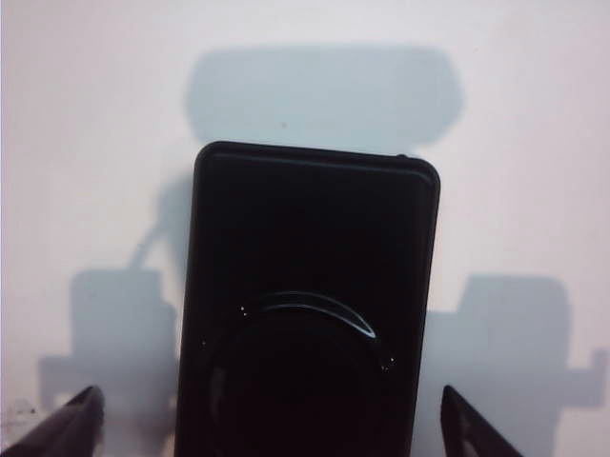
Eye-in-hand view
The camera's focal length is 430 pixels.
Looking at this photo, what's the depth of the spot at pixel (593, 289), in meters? about 0.134 m
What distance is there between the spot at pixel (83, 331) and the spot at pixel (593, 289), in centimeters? about 16.3 cm
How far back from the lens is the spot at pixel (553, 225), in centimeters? about 13.3 cm
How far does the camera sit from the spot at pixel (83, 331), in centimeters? about 14.3 cm
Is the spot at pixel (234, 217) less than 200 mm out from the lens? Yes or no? yes
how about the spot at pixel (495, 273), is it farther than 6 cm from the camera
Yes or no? yes
